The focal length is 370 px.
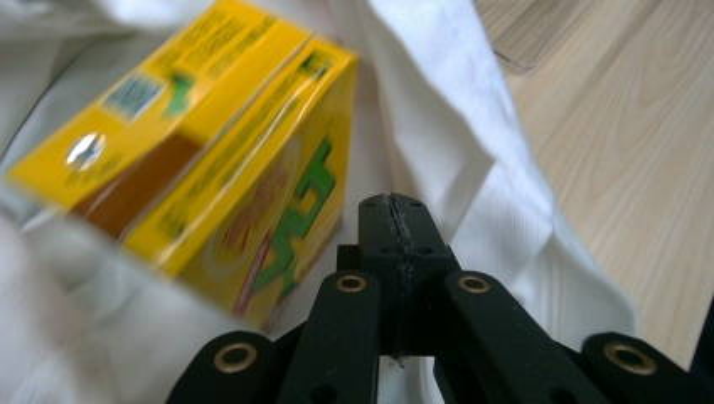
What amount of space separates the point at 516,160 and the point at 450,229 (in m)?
0.03

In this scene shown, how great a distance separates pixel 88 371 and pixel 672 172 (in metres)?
0.29

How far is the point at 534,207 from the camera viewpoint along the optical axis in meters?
0.10

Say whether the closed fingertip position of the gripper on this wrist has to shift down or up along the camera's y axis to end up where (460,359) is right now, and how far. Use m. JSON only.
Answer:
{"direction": "down", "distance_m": 0.021}

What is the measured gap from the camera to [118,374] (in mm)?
141

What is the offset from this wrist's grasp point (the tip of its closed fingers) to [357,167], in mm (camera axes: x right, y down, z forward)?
(-9, -25, 73)

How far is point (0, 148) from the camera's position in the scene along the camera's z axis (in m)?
0.14

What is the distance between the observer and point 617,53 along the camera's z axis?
24.5 cm

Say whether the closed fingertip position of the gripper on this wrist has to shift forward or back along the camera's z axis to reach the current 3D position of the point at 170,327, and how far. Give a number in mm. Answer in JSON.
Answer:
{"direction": "forward", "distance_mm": 42}

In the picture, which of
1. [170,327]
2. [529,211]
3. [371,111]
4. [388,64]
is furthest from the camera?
[371,111]

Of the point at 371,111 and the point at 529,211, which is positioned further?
the point at 371,111

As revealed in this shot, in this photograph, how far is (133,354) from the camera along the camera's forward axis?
0.488 ft

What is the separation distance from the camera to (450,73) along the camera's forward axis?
115 millimetres

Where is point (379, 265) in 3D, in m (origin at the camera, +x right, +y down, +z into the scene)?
(0.005, 0.013, 0.078)

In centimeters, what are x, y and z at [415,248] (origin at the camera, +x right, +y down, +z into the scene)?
(1.3, 1.0, 8.1)

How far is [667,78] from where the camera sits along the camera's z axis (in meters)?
0.24

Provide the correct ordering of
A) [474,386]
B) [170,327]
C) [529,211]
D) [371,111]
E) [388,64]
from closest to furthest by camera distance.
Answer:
[474,386] < [529,211] < [388,64] < [170,327] < [371,111]

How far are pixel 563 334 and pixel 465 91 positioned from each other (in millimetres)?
91

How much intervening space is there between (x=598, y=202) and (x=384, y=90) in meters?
0.14

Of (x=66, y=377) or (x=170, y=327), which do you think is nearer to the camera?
(x=66, y=377)

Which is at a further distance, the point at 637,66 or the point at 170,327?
the point at 637,66

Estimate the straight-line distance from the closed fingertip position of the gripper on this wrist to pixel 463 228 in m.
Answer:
0.02

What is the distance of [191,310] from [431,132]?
0.13 metres

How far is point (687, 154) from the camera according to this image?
0.21 m

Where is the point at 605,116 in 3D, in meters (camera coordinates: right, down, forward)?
(0.151, -0.052, 0.221)

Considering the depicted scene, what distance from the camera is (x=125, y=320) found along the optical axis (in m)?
0.15

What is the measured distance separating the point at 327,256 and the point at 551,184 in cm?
12.8
